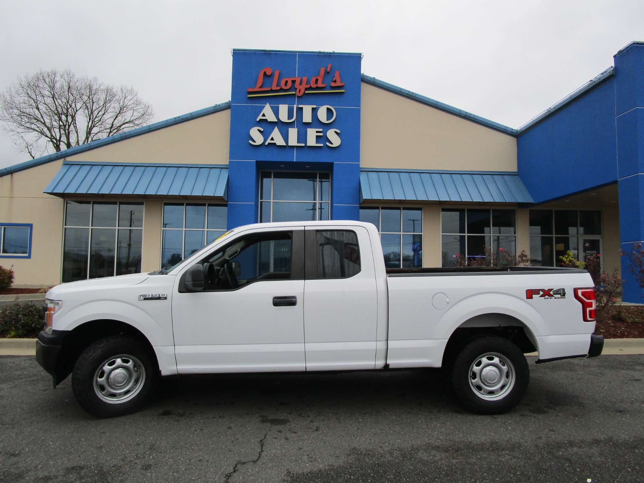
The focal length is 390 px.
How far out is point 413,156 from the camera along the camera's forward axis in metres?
15.4

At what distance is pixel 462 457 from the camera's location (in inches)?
130

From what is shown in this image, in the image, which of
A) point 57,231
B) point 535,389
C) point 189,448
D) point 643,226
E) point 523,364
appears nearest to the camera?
point 189,448

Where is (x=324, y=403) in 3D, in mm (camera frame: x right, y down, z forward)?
(32, 1887, 4520)

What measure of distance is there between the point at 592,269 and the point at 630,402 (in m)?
6.80

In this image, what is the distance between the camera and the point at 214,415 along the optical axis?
4172 mm

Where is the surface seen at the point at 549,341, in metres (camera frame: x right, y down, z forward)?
(2.44, 1.07, 4.18)

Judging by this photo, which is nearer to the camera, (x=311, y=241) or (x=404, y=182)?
(x=311, y=241)

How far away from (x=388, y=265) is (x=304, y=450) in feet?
39.6

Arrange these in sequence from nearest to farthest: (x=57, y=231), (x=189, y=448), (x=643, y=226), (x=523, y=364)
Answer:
(x=189, y=448) → (x=523, y=364) → (x=643, y=226) → (x=57, y=231)

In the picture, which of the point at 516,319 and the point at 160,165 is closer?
the point at 516,319

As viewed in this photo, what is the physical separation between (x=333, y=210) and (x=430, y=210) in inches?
155

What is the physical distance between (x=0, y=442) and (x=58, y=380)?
67cm

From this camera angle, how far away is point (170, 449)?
3.44m

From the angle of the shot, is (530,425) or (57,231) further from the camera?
(57,231)

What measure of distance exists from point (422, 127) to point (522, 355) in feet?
42.5

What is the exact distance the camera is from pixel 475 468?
123 inches

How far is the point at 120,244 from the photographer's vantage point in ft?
49.3

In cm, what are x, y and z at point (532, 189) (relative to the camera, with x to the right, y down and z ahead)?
(811, -202, 1499)

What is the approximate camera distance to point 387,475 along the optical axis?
3.02 m

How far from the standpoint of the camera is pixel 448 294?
4117mm

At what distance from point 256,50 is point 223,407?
46.4 feet

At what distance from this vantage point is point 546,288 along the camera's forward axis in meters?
4.20
